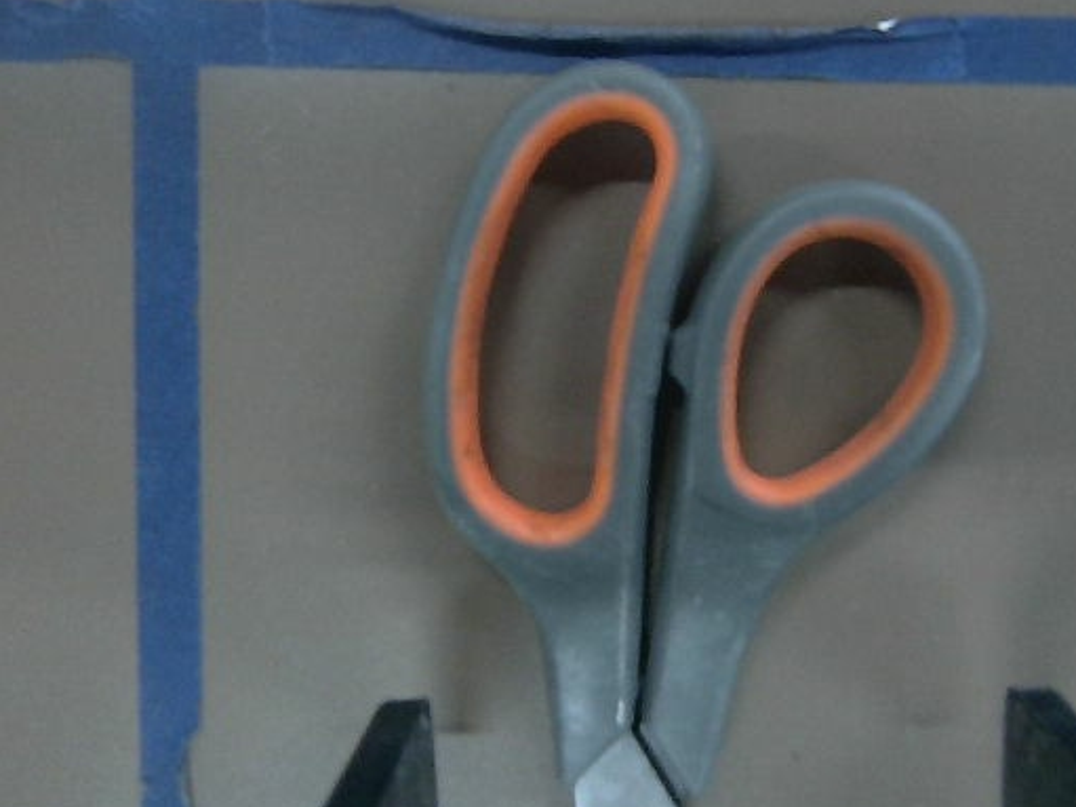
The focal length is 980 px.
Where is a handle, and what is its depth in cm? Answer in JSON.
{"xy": [573, 561], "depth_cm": 14.1}
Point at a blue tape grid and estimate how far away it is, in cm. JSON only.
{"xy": [161, 26], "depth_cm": 14.5}
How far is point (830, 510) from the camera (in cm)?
14.2
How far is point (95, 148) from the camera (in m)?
0.15
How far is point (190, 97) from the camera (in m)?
0.15
